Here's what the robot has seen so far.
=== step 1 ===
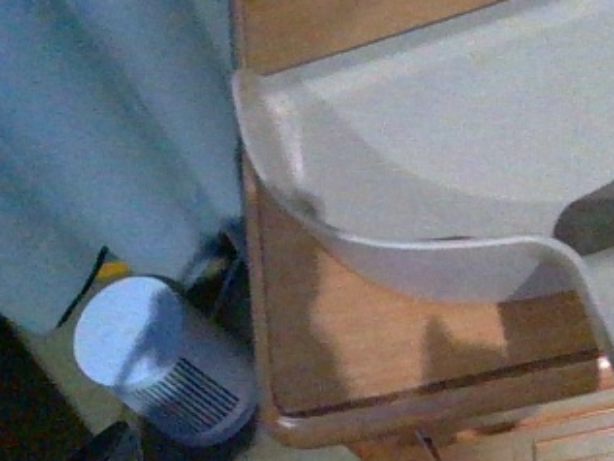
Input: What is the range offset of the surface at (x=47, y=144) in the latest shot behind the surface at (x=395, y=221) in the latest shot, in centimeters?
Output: 32.2 centimetres.
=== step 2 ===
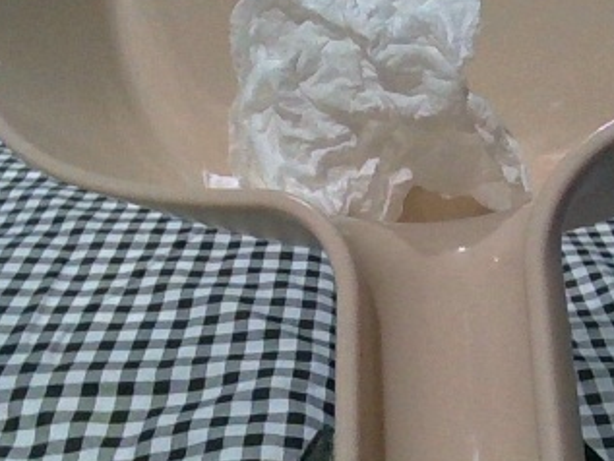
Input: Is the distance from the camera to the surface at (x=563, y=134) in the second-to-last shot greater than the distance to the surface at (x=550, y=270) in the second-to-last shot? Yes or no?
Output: Yes.
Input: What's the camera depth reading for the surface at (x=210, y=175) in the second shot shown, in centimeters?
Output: 20.1 centimetres.
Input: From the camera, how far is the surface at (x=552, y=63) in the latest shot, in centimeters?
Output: 17.5 centimetres.
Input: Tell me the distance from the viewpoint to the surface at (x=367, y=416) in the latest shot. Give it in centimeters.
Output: 8.9 centimetres.
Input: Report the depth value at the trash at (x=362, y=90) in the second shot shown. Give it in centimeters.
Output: 13.3 centimetres.
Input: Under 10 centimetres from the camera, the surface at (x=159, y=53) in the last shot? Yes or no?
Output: No.
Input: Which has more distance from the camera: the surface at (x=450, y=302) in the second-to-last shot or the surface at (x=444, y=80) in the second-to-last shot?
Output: The surface at (x=444, y=80) in the second-to-last shot.
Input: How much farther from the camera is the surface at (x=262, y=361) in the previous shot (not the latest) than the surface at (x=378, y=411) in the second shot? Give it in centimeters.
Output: 22.1 centimetres.
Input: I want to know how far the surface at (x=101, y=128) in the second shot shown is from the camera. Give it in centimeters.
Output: 20.3 centimetres.
